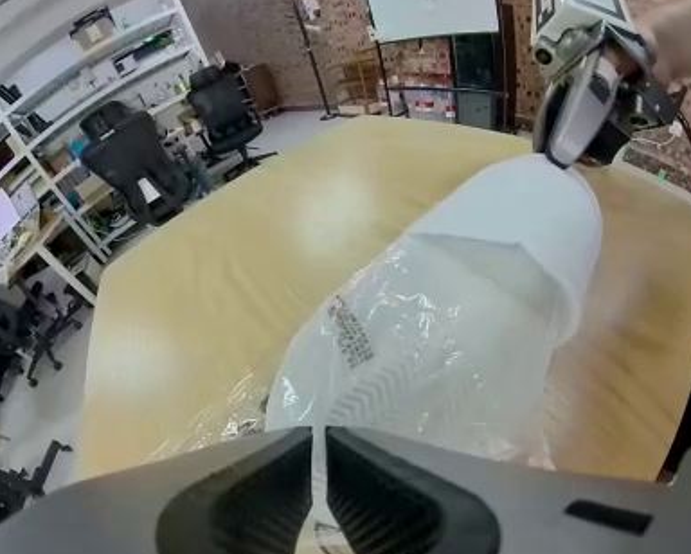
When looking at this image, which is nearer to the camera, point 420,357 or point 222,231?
point 420,357

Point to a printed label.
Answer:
(358,331)

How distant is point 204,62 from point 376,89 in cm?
187.2

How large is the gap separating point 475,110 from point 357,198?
231.0 centimetres

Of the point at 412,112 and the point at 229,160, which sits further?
the point at 229,160

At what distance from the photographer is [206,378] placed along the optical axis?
0.18m

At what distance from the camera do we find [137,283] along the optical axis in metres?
0.30

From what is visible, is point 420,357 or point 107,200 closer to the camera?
point 420,357

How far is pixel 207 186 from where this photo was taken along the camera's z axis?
7.075 feet

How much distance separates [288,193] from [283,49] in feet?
15.96

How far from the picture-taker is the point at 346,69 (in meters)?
3.00

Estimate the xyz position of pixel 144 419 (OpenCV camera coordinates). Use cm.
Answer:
(-15.5, 11.1, 16.1)

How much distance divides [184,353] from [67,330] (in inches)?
103.20

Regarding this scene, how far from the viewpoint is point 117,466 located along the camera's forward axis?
0.13 m

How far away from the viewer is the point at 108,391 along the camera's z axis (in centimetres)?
18.7

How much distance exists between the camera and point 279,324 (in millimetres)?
202

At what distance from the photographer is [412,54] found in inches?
79.41

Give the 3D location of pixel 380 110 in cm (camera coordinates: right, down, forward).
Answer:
(44.3, -197.8, 300.4)
